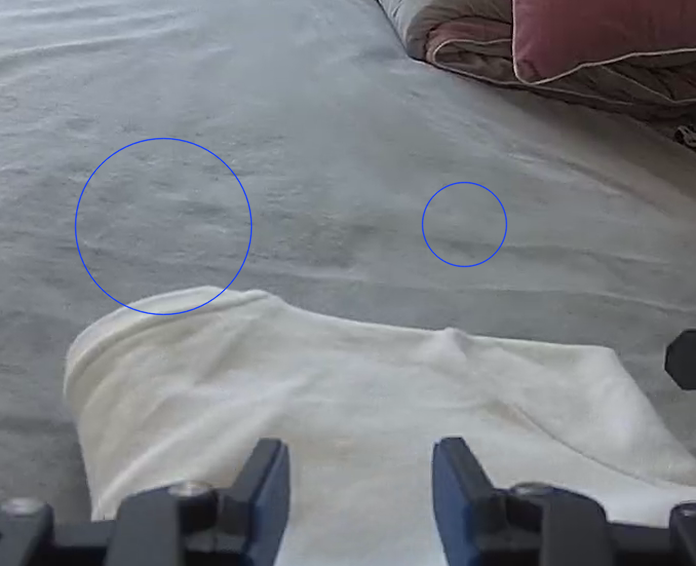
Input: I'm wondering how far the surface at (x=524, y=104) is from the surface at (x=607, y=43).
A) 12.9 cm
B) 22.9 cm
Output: A
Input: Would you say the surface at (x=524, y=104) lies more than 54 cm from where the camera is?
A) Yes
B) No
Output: A
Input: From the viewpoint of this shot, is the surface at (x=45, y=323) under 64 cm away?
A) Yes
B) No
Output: A
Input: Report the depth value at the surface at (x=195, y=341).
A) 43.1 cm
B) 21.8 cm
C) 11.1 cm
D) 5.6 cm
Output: B
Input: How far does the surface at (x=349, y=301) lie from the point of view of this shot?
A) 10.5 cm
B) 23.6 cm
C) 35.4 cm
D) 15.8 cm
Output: C
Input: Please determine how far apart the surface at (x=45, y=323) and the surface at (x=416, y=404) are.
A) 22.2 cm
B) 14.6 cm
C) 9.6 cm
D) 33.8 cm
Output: B
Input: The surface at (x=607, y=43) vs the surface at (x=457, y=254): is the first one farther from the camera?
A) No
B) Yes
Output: B
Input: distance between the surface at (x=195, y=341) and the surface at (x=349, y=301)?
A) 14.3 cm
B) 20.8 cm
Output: A
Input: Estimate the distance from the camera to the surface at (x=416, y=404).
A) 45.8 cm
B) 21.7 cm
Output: B
